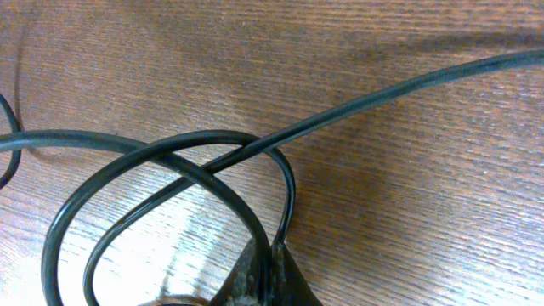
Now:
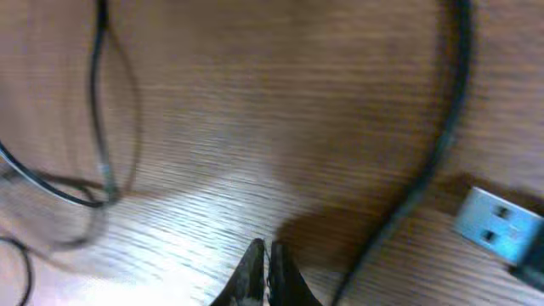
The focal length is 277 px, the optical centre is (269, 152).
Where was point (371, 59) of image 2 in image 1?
[321, 104]
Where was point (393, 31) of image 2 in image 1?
[339, 85]
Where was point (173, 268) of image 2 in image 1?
[132, 265]
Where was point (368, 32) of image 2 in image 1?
[321, 83]
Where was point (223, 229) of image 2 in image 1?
[186, 231]
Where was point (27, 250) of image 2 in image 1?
out of view
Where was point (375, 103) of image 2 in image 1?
[321, 138]
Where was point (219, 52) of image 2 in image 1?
[201, 77]
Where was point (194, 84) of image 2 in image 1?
[175, 100]
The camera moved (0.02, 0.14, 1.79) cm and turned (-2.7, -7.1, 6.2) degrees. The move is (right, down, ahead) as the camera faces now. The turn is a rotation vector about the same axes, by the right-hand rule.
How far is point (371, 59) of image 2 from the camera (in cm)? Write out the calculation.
Same point in image 1: (321, 104)
Lens distortion: small
Corrected for the turn = (321, 104) rotated by (2.7, 7.1, -6.2) degrees = (352, 81)
Shift in y = 81 - 59 = 22 px
Pixels from centre = 81 - 152 = -71 px
Depth = (focal length * move down - pixels from centre * move ahead) / shift = (277 * 0.14 - (-71) * 1.79) / 22 = (38.78 - (-127.09)) / 22 = 165.87 / 22 = 7.5 cm
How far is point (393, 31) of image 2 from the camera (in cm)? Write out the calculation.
Same point in image 1: (339, 85)
Lens distortion: small
Corrected for the turn = (339, 85) rotated by (2.7, 7.1, -6.2) degrees = (369, 59)
Shift in y = 59 - 31 = 28 px
Pixels from centre = 59 - 152 = -93 px
Depth = (focal length * move down - pixels from centre * move ahead) / shift = (277 * 0.14 - (-93) * 1.79) / 28 = (38.78 - (-166.47)) / 28 = 205.25 / 28 = 7.3 cm
